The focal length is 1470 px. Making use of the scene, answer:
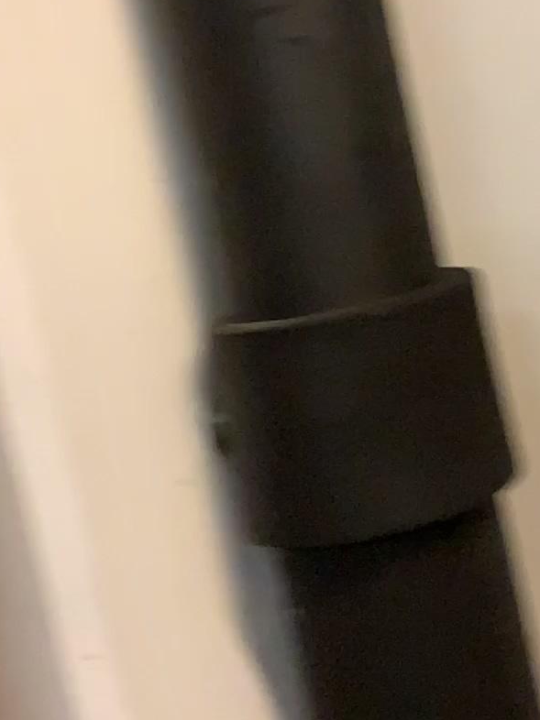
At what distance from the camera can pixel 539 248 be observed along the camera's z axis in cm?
116

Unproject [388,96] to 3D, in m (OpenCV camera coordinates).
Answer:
(0.08, -0.17, 0.95)

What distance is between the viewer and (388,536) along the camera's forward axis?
958mm

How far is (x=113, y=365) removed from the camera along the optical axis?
0.97 meters

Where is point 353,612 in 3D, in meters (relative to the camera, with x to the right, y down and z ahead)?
(0.06, 0.16, 0.97)

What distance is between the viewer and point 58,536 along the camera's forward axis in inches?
36.7

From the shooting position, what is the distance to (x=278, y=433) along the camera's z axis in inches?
37.3

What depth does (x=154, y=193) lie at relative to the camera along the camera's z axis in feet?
3.36

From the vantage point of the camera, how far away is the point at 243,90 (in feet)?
3.02

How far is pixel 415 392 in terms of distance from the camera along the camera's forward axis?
3.06ft

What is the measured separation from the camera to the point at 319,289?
94cm

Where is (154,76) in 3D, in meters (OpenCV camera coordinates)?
(-0.08, -0.19, 1.00)
